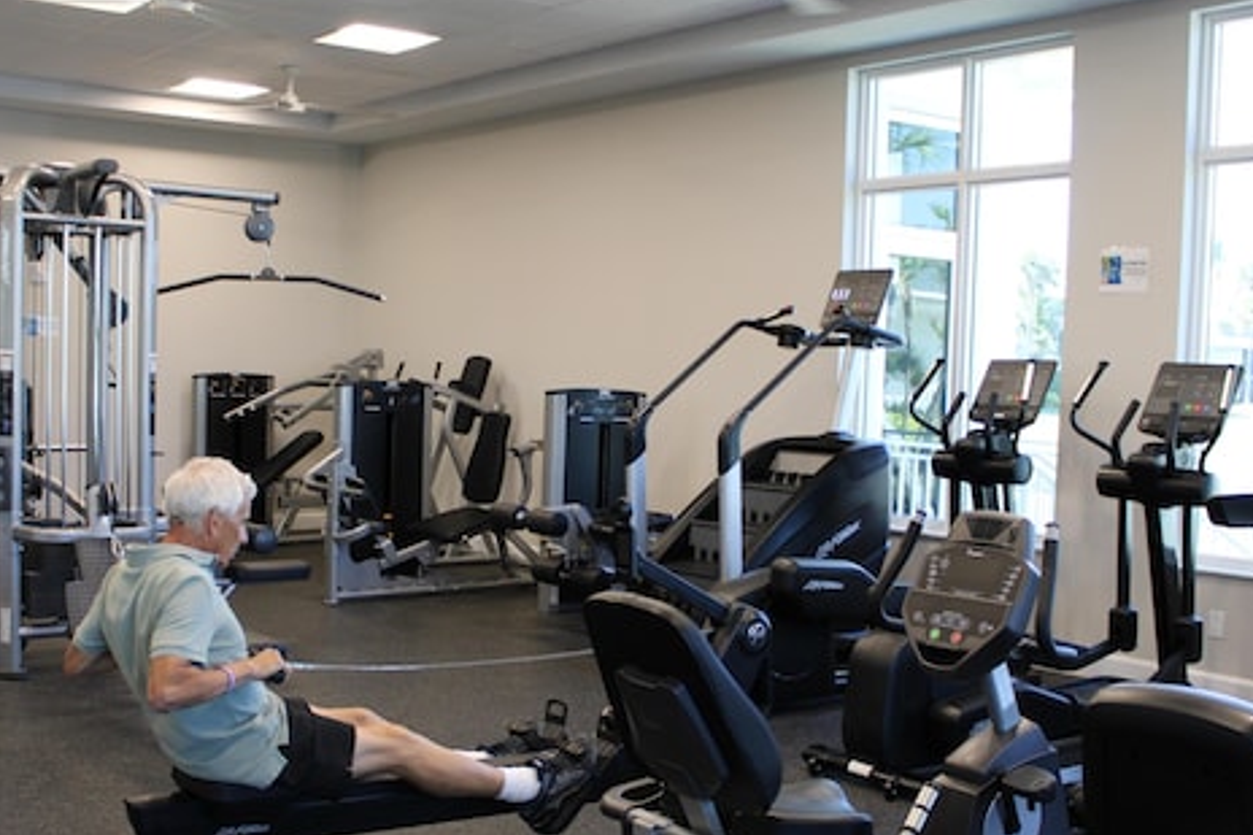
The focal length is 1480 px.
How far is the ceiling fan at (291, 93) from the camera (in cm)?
925.8
